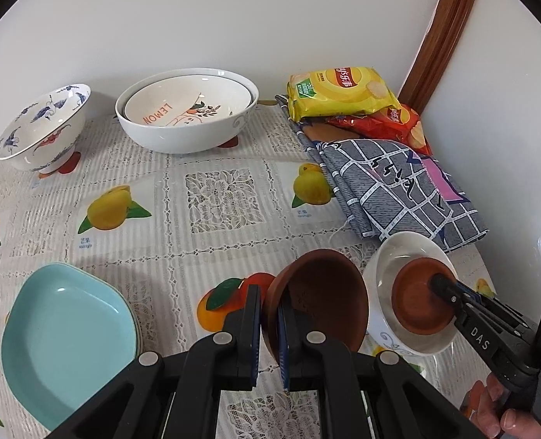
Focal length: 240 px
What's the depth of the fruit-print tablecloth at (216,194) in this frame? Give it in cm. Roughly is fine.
27cm

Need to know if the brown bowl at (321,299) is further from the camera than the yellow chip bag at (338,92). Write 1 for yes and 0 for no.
0

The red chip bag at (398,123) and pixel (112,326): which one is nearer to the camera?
pixel (112,326)

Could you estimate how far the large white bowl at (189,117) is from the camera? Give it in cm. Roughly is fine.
33cm

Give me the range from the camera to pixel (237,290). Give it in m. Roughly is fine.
0.21m

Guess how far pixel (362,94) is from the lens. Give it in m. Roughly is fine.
0.32m

